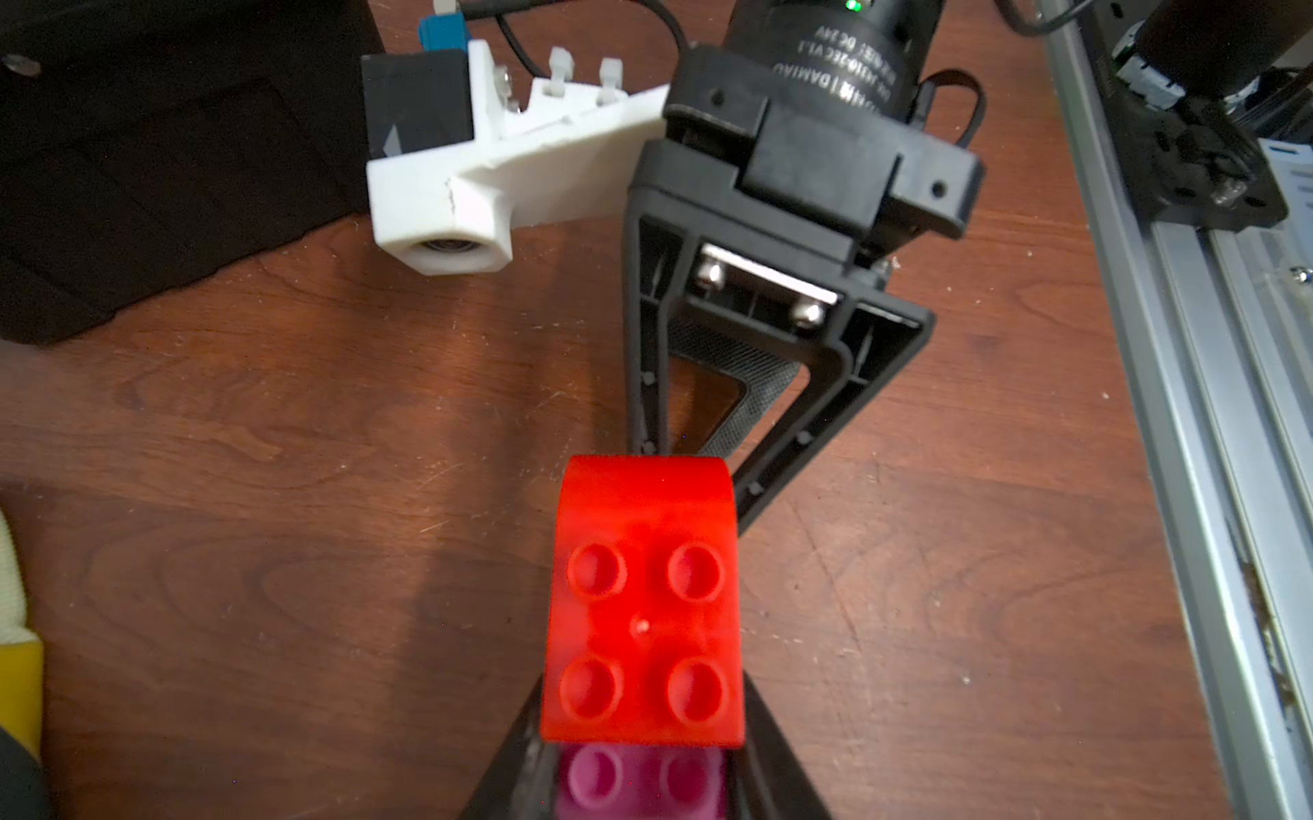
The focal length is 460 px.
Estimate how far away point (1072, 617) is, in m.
0.17
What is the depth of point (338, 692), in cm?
15.7
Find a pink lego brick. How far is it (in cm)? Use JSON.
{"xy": [617, 781], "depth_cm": 7.0}
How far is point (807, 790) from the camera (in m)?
0.06
